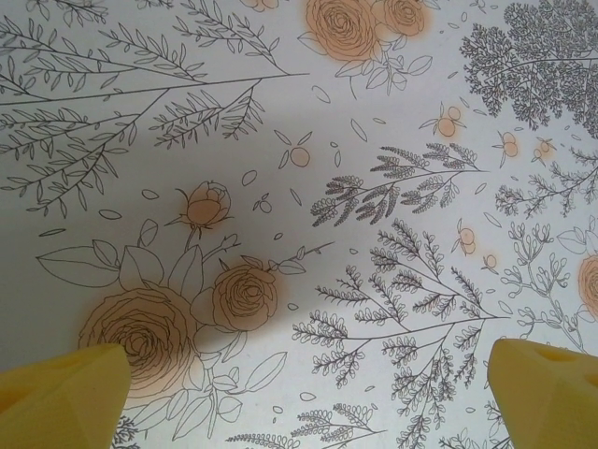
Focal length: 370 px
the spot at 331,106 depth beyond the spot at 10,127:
2in.
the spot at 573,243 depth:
9in.
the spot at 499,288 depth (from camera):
8in.
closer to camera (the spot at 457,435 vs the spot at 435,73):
The spot at 457,435.
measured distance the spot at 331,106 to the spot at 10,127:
5in.
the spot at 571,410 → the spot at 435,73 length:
7in.
